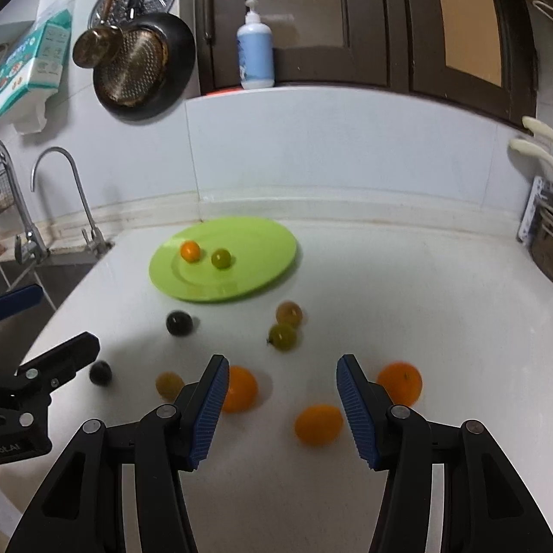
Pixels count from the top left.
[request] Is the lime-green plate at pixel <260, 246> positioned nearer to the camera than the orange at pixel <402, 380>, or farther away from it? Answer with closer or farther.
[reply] farther
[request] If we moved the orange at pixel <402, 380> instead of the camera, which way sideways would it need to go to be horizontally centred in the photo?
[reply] left
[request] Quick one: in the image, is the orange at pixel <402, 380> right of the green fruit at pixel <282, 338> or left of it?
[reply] right
